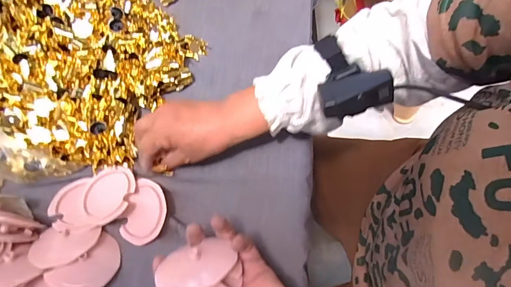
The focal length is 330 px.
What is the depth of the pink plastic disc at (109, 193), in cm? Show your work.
Endpoints: (107, 168), (107, 224)
True span ≈ 7.0 cm
Apparent span = 224 − 168 = 56 px
Distance = focal length × true span / apparent span = 330 × 7.0 / 56 = 41.2 cm
